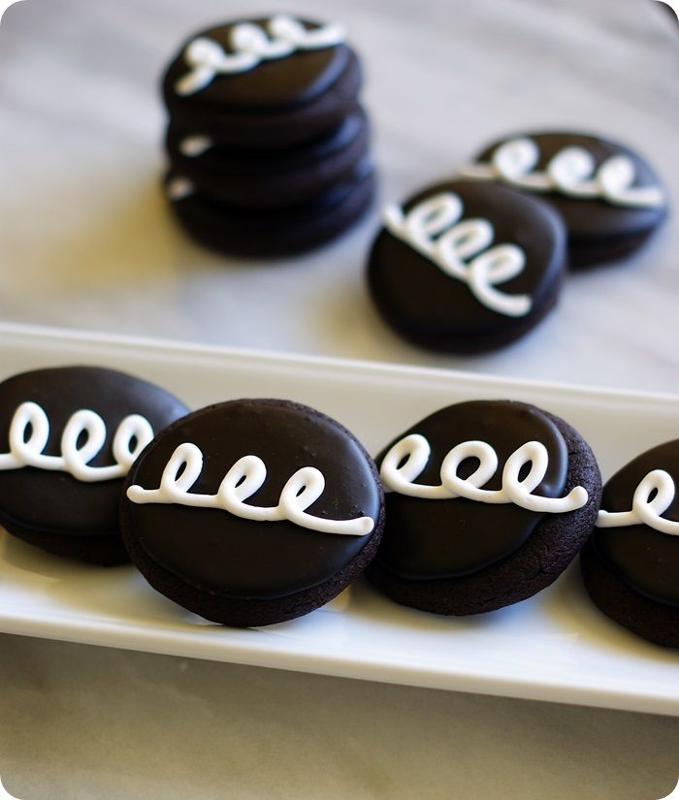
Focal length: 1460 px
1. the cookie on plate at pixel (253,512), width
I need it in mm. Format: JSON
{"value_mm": 63}
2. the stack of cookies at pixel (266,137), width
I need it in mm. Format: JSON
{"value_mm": 63}
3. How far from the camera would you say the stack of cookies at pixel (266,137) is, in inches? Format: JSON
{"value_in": 17.7}
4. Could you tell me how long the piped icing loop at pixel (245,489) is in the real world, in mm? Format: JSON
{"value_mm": 59}
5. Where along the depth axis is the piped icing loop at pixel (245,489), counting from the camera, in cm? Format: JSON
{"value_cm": 34.8}
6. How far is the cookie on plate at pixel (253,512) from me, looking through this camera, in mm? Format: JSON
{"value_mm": 344}
